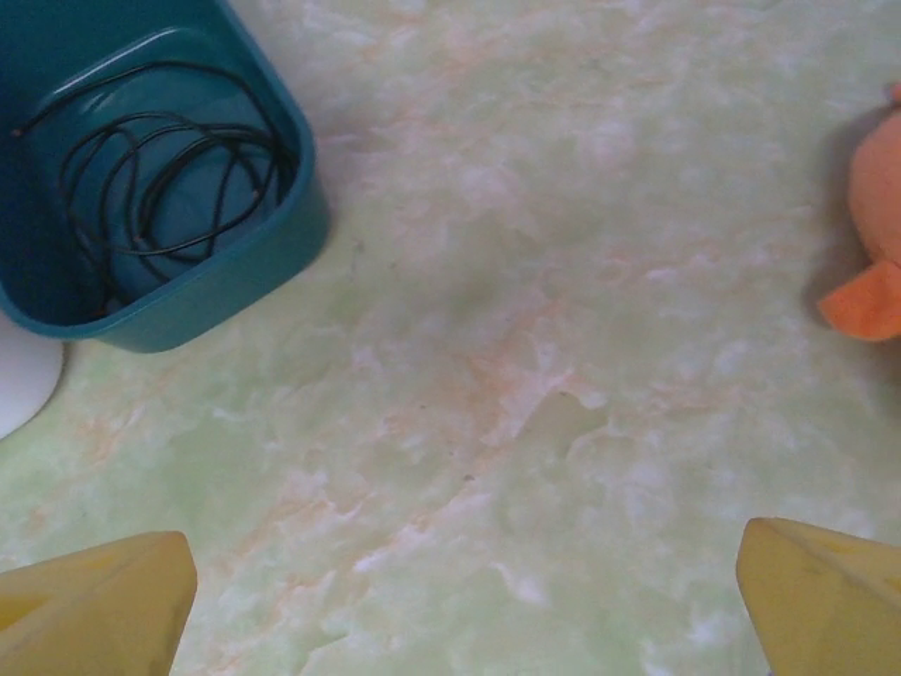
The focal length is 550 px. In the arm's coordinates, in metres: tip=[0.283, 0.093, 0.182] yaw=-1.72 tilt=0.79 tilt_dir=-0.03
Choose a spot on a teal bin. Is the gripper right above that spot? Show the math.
Teal bin: at (58, 42)
Going straight down, the gripper lands at: (510, 542)
Gap right in the image: about -0.268 m
Gap up in the image: about 0.302 m
Image right, in the arm's axes = (cos(yaw), sin(yaw)) = (cos(-1.72), sin(-1.72)) = (-0.149, -0.989)
Image up, in the arm's axes = (-sin(yaw), cos(yaw)) = (0.989, -0.149)
Move = gap right * image right + gap up * image up = -0.268 * (-0.149, -0.989) + 0.302 * (0.989, -0.149) = (0.339, 0.220) m
Target = tip + move = (0.283, 0.093) + (0.339, 0.220) = (0.622, 0.313) m
Length of the move = sqrt(0.339^2 + 0.220^2) = 0.404 m
Lined up (within 0.02 m)? 0.404 >= 0.02, so no
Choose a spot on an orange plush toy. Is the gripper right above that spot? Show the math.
Orange plush toy: at (865, 309)
Going straight down, the gripper lands at: (510, 542)
Gap right in the image: about 0.164 m
Gap up in the image: about 0.094 m
Image right, in the arm's axes = (cos(yaw), sin(yaw)) = (cos(-1.72), sin(-1.72)) = (-0.149, -0.989)
Image up, in the arm's axes = (-sin(yaw), cos(yaw)) = (0.989, -0.149)
Move = gap right * image right + gap up * image up = 0.164 * (-0.149, -0.989) + 0.094 * (0.989, -0.149) = (0.069, -0.176) m
Target = tip + move = (0.283, 0.093) + (0.069, -0.176) = (0.352, -0.083) m
Length of the move = sqrt(0.069^2 + (-0.176)^2) = 0.189 m
Lined up (within 0.02 m)? 0.189 >= 0.02, so no
